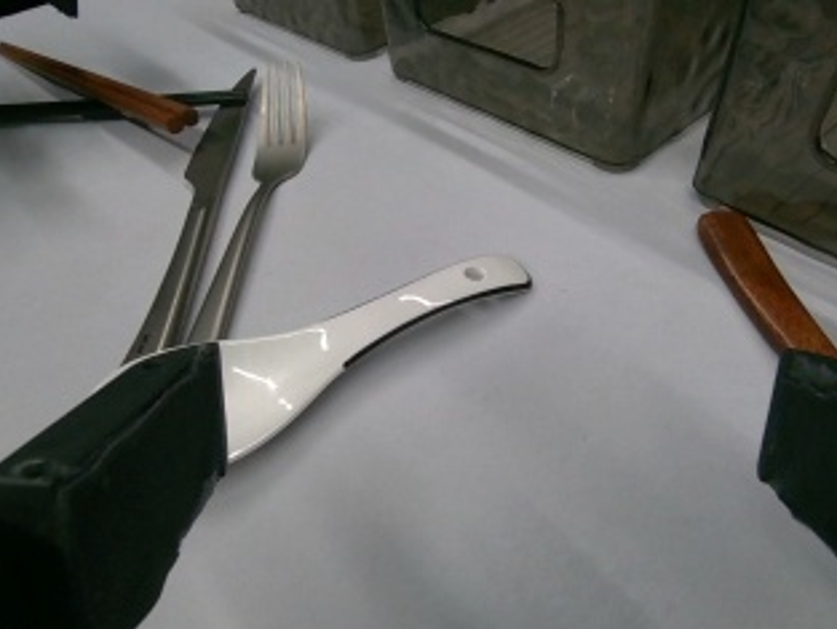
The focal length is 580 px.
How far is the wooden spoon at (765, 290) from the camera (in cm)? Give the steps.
Physical size ≈ 1.6 cm
Edge pixels: (741, 307), (783, 278)
Size in the image = √((783 − 741)² + (307 − 278)²) = 51 px
Distance from the camera = focal length × physical size / size in the image = 580 × 1.6 / 51 = 18.2 cm
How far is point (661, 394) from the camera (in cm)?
15.8
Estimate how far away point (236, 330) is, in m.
0.193
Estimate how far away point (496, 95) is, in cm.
25.0
